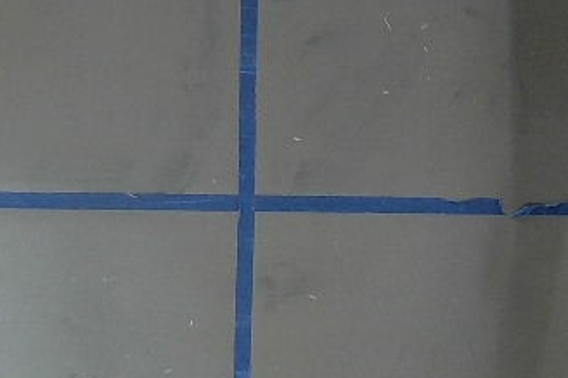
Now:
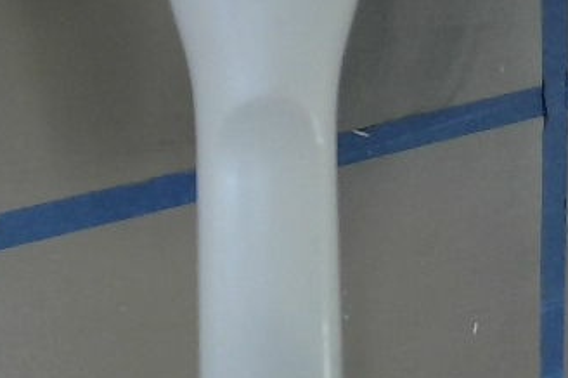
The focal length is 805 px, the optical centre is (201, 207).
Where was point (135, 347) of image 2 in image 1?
[1, 275]
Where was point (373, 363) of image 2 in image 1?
[127, 325]
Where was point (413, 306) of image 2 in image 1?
[153, 298]
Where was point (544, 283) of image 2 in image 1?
[237, 309]
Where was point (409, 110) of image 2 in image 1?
[159, 190]
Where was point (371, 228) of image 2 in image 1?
[133, 247]
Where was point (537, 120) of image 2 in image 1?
[234, 212]
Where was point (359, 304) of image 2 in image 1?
[122, 287]
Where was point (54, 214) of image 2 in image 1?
out of view
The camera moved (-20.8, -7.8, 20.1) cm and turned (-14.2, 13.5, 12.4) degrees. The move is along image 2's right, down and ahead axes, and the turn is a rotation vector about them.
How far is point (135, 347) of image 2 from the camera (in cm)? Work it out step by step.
Same point in image 1: (1, 275)
Lens distortion: small
With the camera's turn undone = (1, 275) rotated by (14.2, -13.5, -12.4) degrees = (-218, 140)
Disparity in x = -218 − 135 = -353 px
Pixels from centre = -218 − 201 = -419 px
Depth = (focal length × move right − pixels from centre × move ahead) / disparity = (805 × (-20.8) − (-419) × 20.1) / (-353) = (-16744 − (-8421.9)) / (-353) = -8322.1 / (-353) = 23.6 cm
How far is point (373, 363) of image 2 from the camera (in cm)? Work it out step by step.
Same point in image 1: (127, 325)
Lens distortion: small
With the camera's turn undone = (127, 325) rotated by (14.2, -13.5, -12.4) degrees = (-64, 161)
Disparity in x = -64 − 373 = -437 px
Pixels from centre = -64 − 201 = -265 px
Depth = (focal length × move right − pixels from centre × move ahead) / disparity = (805 × (-20.8) − (-265) × 20.1) / (-437) = (-16744 − (-5326.5)) / (-437) = -11417.5 / (-437) = 26.1 cm
